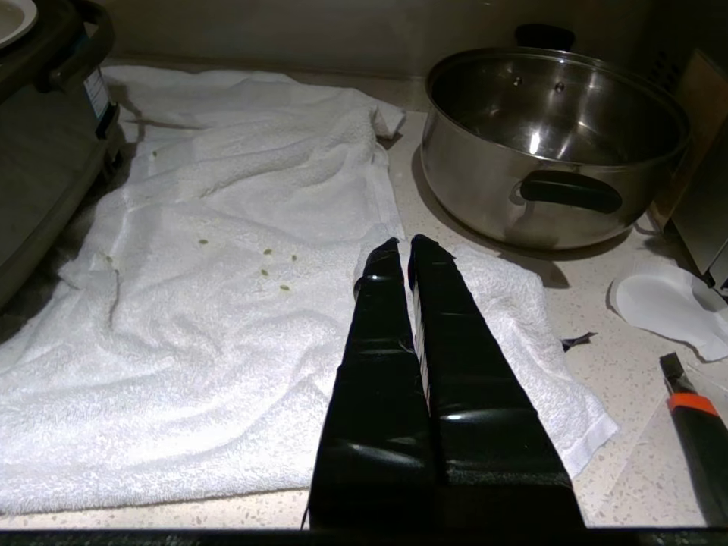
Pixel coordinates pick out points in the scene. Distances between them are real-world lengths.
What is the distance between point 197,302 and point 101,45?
0.815 feet

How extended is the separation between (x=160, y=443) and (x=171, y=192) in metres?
0.267

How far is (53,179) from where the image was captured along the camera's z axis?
39.8cm

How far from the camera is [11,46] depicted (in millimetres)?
361

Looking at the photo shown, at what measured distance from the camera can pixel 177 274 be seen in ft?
1.381

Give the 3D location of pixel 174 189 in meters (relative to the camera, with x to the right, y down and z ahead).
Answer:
(-0.193, -0.085, 0.497)

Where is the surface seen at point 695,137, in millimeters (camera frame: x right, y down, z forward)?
(324, -133, 470)

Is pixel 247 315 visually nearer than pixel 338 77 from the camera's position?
Yes

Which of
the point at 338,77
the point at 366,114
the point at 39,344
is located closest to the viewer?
the point at 39,344

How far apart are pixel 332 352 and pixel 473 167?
206mm

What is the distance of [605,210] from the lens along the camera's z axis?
360 mm

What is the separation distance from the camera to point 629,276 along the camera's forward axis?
1.517 ft

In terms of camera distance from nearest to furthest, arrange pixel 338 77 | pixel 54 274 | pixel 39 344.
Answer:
pixel 39 344 → pixel 54 274 → pixel 338 77

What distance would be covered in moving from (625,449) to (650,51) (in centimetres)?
48.0

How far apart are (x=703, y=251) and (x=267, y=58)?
0.581m

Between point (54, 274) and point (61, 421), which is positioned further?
point (54, 274)

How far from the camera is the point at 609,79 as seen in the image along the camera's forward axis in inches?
21.42

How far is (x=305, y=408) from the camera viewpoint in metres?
0.332

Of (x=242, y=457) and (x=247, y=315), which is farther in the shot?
(x=247, y=315)

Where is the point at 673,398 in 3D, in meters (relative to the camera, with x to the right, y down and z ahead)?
(0.242, 0.098, 0.375)

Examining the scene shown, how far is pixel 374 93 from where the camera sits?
66.4 cm

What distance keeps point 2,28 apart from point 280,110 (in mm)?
277

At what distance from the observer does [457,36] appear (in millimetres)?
636
